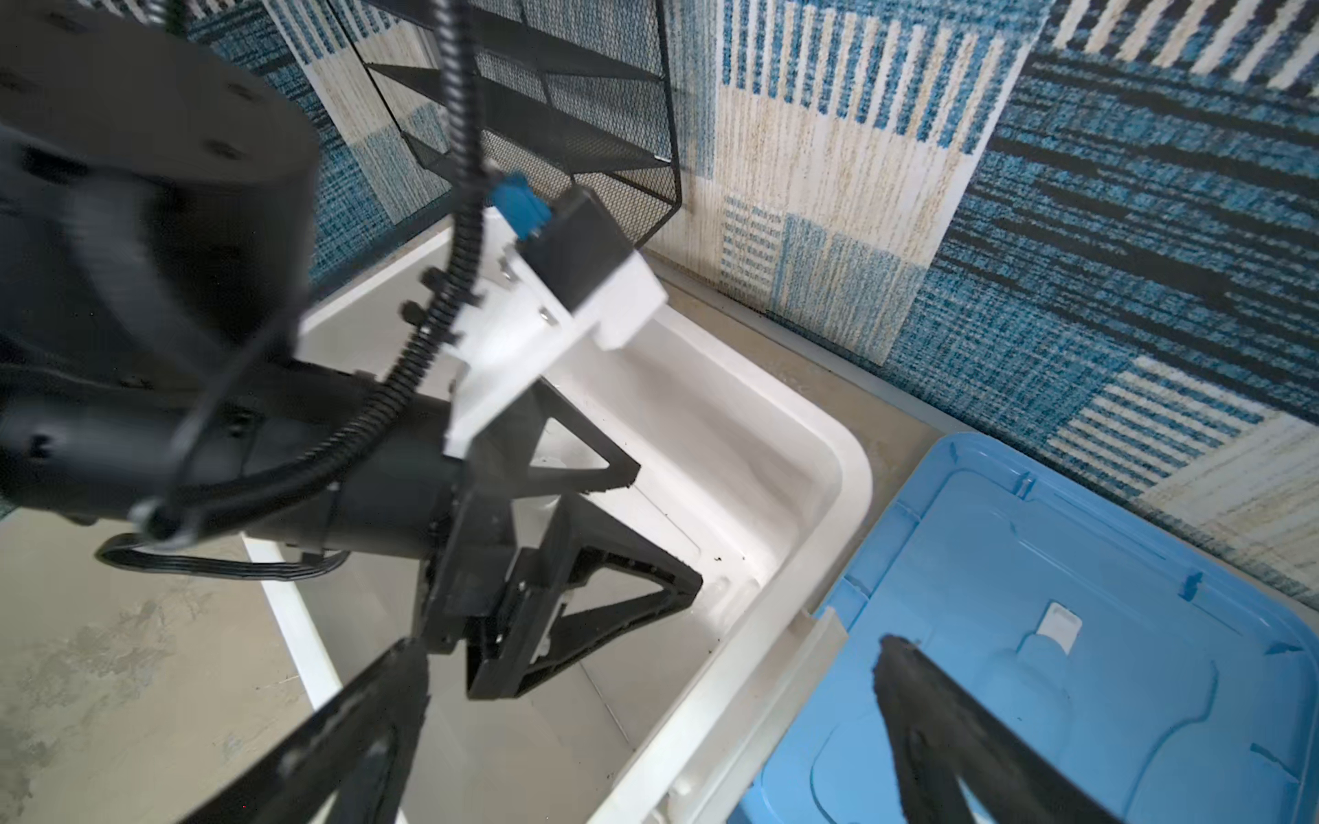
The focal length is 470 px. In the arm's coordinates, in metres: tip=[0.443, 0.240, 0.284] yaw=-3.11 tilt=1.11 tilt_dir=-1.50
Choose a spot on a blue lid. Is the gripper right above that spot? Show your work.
Blue lid: at (1000, 568)
Spot straight below the gripper: (670, 717)
Offset right in the picture: about 0.235 m
Offset up in the picture: about 0.095 m
Picture right, in the arm's axes = (cos(yaw), sin(yaw)) = (cos(-3.11), sin(-3.11)) = (-1.000, -0.032)
Picture up, in the arm's axes = (-sin(yaw), cos(yaw)) = (0.032, -1.000)
Move = offset right * picture right + offset up * picture up = 0.235 * (-1.000, -0.032) + 0.095 * (0.032, -1.000) = (-0.232, -0.103) m
New position = tip + move = (0.443, 0.240) + (-0.232, -0.103) = (0.211, 0.137) m
Distance to move = sqrt((-0.232)^2 + (-0.103)^2) = 0.254 m
Lined up (within 0.02 m)? 0.254 >= 0.02, so no
